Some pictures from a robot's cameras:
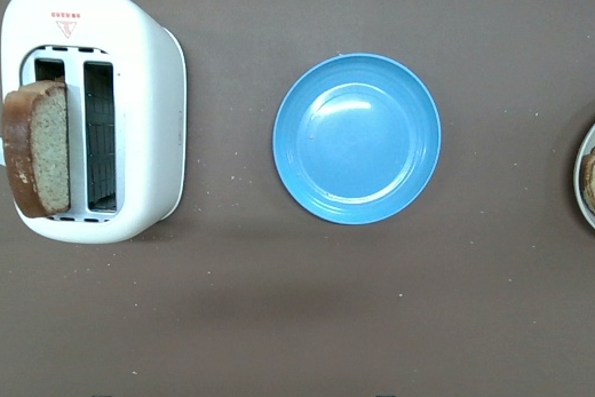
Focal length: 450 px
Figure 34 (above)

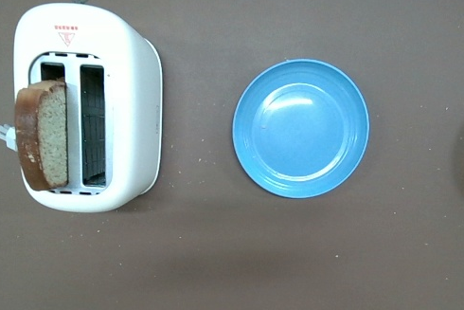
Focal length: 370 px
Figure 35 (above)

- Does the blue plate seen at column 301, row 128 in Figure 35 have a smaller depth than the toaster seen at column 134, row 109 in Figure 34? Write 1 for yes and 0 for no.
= 0
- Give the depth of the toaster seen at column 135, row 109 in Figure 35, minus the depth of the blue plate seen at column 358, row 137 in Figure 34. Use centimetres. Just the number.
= -13.2
